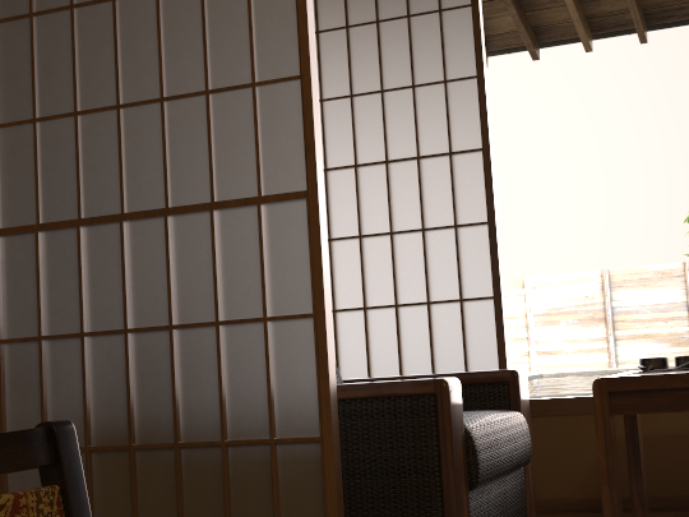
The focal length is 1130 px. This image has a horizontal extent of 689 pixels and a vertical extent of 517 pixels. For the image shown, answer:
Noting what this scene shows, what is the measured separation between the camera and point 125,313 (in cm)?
294

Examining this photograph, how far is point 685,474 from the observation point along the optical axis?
3958mm

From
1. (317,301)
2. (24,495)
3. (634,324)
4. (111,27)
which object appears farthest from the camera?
(634,324)

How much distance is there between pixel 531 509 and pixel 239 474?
244 cm

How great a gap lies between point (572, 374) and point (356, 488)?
6.81 meters

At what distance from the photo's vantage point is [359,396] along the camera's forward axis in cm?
303

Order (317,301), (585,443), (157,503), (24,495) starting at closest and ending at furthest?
(24,495) → (317,301) → (585,443) → (157,503)

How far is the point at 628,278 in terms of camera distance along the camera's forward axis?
396 inches

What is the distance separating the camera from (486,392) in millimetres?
3662

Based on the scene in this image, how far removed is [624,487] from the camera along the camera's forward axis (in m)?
4.04

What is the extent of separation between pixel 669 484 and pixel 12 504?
326 cm

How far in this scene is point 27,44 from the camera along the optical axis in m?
6.98

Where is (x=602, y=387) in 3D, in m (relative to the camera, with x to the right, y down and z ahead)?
(0.69, 0.34, 2.98)

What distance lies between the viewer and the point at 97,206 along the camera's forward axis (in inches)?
258

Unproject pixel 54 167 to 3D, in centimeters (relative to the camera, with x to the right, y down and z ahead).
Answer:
(-176, -55, 695)

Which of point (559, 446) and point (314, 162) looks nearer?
point (314, 162)

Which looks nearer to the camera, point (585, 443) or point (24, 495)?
point (24, 495)

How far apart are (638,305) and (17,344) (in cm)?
562

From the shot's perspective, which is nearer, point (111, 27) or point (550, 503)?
point (550, 503)

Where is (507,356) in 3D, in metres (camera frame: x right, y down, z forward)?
(0.61, 0.37, 4.25)

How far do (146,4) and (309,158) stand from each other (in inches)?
169

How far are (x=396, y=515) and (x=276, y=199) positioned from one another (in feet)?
2.91

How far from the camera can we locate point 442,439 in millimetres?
2932
